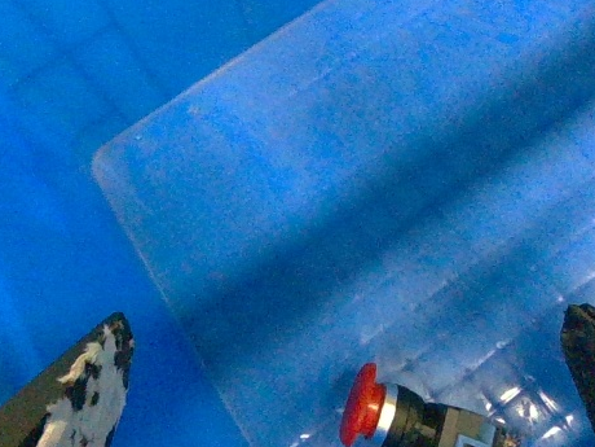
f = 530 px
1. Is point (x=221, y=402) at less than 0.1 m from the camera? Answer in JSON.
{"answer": false}
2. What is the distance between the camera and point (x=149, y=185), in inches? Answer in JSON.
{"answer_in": 12.3}
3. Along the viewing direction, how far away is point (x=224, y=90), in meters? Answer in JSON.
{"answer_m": 0.325}
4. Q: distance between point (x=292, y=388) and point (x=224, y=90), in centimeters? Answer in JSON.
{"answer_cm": 18.0}
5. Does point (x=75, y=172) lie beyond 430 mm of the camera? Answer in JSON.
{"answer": false}
